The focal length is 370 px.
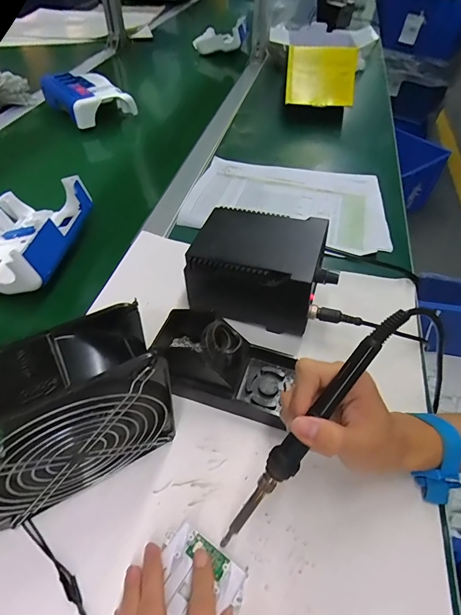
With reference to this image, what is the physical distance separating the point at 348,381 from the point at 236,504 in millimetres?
148

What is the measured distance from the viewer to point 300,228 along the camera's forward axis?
0.422 meters

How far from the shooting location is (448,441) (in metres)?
0.301

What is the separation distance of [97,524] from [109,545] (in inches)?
0.77

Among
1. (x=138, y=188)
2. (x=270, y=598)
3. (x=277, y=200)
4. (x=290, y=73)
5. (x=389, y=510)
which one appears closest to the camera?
(x=270, y=598)

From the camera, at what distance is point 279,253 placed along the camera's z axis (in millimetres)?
393

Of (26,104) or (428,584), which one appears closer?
(428,584)

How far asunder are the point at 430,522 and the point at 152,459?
0.241 m

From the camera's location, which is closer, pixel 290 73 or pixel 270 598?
pixel 270 598

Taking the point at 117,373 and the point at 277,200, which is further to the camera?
the point at 277,200

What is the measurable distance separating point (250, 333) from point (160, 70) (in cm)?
149.8

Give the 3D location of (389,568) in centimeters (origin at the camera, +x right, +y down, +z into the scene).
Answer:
(12.1, 20.0, 28.1)

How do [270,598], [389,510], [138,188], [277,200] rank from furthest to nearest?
[138,188] → [277,200] → [389,510] → [270,598]

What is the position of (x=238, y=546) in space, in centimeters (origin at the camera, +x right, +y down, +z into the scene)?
(0.6, 18.9, 29.1)

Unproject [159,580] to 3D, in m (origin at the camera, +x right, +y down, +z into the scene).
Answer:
(-0.048, 0.184, 0.248)

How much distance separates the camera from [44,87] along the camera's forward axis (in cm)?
76.4

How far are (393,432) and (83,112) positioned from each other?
757mm

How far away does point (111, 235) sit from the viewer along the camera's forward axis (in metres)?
1.290

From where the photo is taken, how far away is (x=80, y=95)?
0.710 m

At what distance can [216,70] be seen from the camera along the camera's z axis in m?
1.076

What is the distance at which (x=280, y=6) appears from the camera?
0.921m

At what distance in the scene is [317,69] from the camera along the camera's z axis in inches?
30.01

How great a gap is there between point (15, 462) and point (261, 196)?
0.517m
